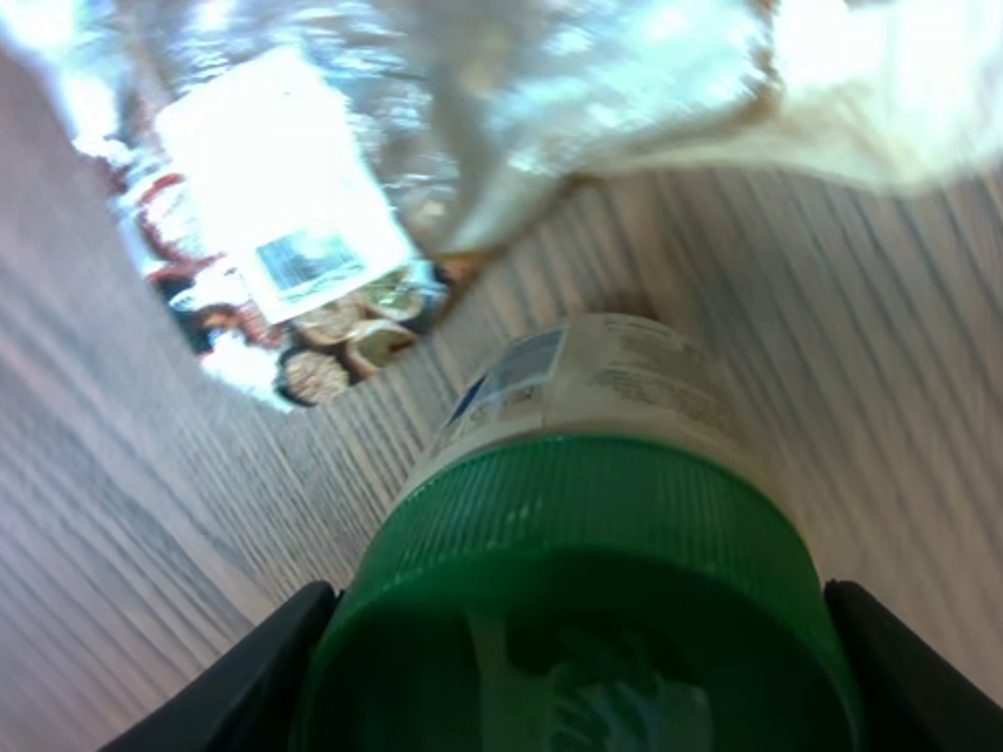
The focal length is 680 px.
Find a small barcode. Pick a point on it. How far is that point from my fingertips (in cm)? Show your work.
Where the fingertips would meet: at (600, 622), depth: about 9.5 cm
Small barcode: at (308, 260), depth: about 15.1 cm
Ahead = object depth - fingertip depth = 15.1 - 9.5 = 5.6 cm
Right of the fingertips: about -6.6 cm
Down from the fingertips: about -6.0 cm
Distance = sqrt(ahead^2 + right^2 + down^2) = sqrt(5.6^2 + (-6.6)^2 + (-6.0)^2) = 10.5 cm
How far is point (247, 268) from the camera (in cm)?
15.3
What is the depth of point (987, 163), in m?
0.172
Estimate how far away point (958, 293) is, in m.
0.182
